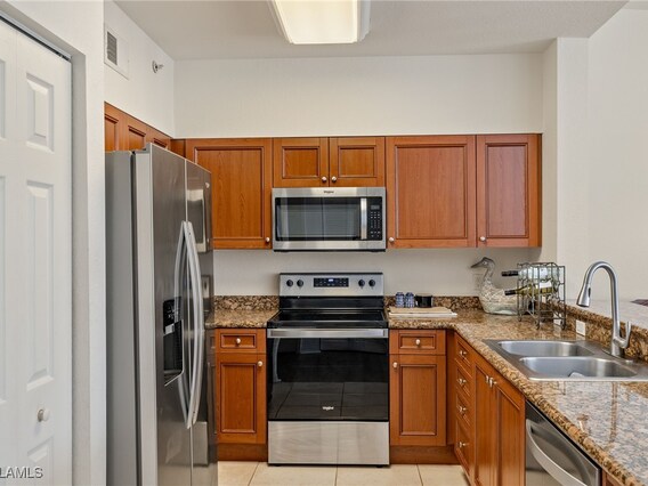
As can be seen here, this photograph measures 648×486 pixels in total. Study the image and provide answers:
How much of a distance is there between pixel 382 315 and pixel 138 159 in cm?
210

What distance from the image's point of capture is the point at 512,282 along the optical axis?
12.4 ft

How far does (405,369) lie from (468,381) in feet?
1.77

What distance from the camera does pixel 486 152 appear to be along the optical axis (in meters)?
3.49

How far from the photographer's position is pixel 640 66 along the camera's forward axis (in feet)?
11.4

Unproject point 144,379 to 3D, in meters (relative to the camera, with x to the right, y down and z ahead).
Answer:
(-0.65, 0.49, 1.90)

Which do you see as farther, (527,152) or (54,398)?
(527,152)

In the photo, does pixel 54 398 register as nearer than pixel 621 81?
Yes

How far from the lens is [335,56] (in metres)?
3.56

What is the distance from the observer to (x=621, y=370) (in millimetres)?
2060

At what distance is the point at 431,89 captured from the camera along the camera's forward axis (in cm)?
356

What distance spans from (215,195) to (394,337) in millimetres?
1506

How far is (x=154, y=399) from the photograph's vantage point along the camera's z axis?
74.9 inches

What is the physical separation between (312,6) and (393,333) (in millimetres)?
1907

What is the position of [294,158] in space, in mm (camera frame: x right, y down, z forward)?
(-196, -574, 3553)

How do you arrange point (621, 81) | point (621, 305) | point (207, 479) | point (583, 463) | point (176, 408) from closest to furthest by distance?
point (583, 463) < point (176, 408) < point (207, 479) < point (621, 305) < point (621, 81)

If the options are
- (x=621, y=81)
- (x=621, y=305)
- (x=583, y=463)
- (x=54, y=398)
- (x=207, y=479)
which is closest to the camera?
(x=583, y=463)

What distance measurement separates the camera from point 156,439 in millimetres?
1908

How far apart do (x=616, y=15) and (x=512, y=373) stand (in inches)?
110

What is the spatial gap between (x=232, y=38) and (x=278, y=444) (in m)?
2.52

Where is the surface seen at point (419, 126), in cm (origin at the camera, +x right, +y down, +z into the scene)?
(64, -79, 355)

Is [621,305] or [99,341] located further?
[621,305]

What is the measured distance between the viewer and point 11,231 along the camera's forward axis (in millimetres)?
1498
